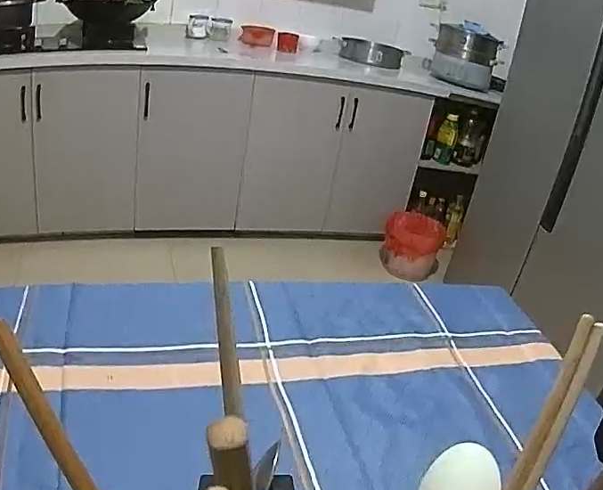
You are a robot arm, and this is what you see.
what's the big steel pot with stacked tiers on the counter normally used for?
steaming food
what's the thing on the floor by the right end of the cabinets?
a bin with a red bag in it
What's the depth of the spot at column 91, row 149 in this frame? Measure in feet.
Roughly 6.2 feet
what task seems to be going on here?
handling kitchen items on a table
